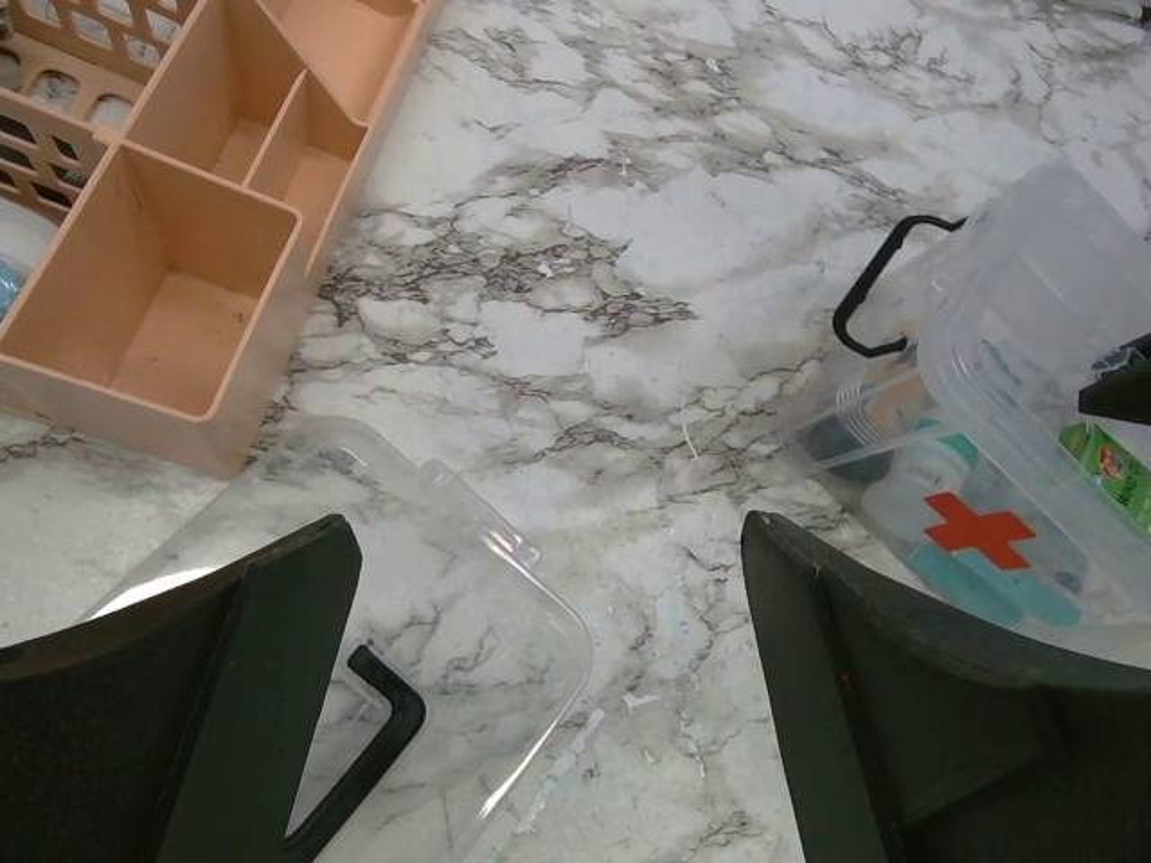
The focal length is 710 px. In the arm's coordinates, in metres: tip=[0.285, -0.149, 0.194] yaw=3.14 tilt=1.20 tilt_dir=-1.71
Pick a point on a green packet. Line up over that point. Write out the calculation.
Green packet: pixel (1117, 471)
Spot straight below the gripper: (430, 600)
Error right in the picture ≈ 0.279 m
Error up in the picture ≈ 0.048 m
Picture right, in the arm's axes = (cos(yaw), sin(yaw)) = (cos(3.14), sin(3.14)) = (-1.000, 0.002)
Picture up, in the arm's axes = (-sin(yaw), cos(yaw)) = (-0.002, -1.000)
Move = error right × picture right + error up × picture up = 0.279 × (-1.000, 0.002) + 0.048 × (-0.002, -1.000) = (-0.279, -0.047) m
New position = tip + move = (0.285, -0.149) + (-0.279, -0.047) = (0.006, -0.196) m
Length of the move = √((-0.279)² + (-0.047)²) = 0.283 m
Lined up before moving (within 0.02 m)? 0.283 ≥ 0.02, so no
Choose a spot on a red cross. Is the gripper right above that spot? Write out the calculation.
Red cross: pixel (964, 529)
Spot straight below the gripper: (430, 600)
Error right in the picture ≈ 0.245 m
Error up in the picture ≈ 0.031 m
Picture right, in the arm's axes = (cos(yaw), sin(yaw)) = (cos(3.14), sin(3.14)) = (-1.000, 0.002)
Picture up, in the arm's axes = (-sin(yaw), cos(yaw)) = (-0.002, -1.000)
Move = error right × picture right + error up × picture up = 0.245 × (-1.000, 0.002) + 0.031 × (-0.002, -1.000) = (-0.245, -0.031) m
New position = tip + move = (0.285, -0.149) + (-0.245, -0.031) = (0.040, -0.180) m
Length of the move = √((-0.245)² + (-0.031)²) = 0.247 m
Lined up (within 0.02 m)? 0.247 ≥ 0.02, so no
